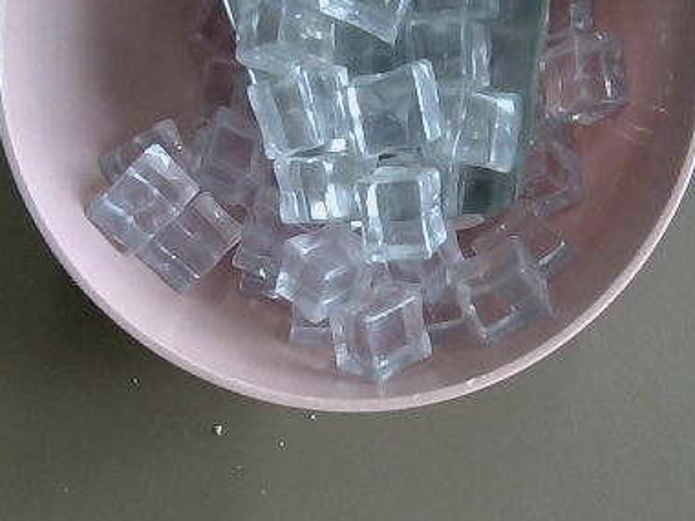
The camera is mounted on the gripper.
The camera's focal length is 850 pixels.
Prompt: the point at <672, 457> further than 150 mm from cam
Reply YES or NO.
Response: YES

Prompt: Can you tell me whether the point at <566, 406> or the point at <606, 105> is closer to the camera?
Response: The point at <606, 105> is closer.

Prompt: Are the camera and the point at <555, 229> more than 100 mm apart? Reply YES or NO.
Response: YES

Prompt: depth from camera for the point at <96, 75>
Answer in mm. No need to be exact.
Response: Approximately 280 mm.

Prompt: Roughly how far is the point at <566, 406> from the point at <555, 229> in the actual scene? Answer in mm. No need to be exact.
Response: About 89 mm, straight-line.

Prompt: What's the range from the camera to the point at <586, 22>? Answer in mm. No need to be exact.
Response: 284 mm, roughly.

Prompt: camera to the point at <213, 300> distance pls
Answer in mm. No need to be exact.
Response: The camera is 286 mm from the point at <213, 300>.

